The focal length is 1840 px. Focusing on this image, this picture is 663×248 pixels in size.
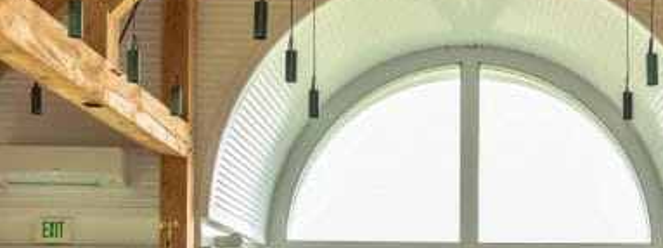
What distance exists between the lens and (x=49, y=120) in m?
13.3

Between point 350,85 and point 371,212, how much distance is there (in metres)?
1.10

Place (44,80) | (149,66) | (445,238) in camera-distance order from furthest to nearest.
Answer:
(445,238) > (149,66) > (44,80)

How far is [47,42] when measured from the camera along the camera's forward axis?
29.4 ft

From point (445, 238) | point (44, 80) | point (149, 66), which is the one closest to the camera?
point (44, 80)

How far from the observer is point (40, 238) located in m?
13.3

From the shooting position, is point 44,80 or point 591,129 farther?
point 591,129

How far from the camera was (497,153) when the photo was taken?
15.9m

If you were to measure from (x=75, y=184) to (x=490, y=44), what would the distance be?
4.12m

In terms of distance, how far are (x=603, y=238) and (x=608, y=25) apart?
2.79 m

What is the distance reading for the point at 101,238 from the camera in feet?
43.8

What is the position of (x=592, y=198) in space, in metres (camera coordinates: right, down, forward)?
(2.27, 0.65, 15.94)

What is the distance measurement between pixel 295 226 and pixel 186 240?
312cm

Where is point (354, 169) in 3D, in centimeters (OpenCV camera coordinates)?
(20, 39, 1605)

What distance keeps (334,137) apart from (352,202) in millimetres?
636

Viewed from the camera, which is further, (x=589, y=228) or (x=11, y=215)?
(x=589, y=228)

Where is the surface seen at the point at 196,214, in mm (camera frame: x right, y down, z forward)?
(-947, 633, 13111)

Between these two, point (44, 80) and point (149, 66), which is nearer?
point (44, 80)

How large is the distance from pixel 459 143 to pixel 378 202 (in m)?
0.86

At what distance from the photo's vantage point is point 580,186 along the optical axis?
1598cm

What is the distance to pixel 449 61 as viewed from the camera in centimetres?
1573

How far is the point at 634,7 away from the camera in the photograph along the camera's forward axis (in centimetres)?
1297

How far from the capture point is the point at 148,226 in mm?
13250
